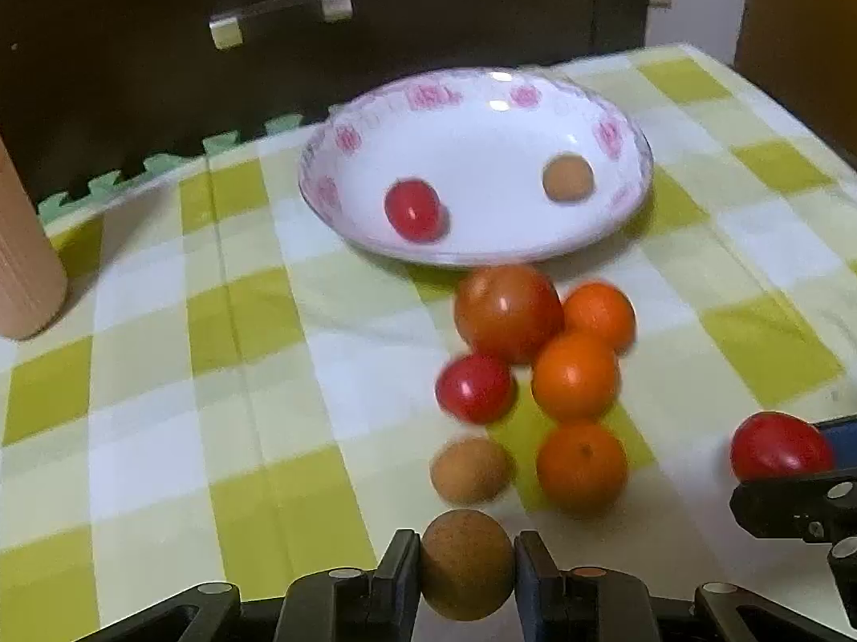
Input: Please work out how wide the small red tomato at [474, 389] is. In cm, please. Round it. Just the number.
Output: 3
Input: I'm trying to tell which is farther from the camera, the small red tomato at [474, 389] or the round brown fruit at [468, 564].
Output: small red tomato
Input: For this image, determine the depth of the green-and-white checked tablecloth at [151, 428]. In cm, please. Round it. Just the number.
Output: 24
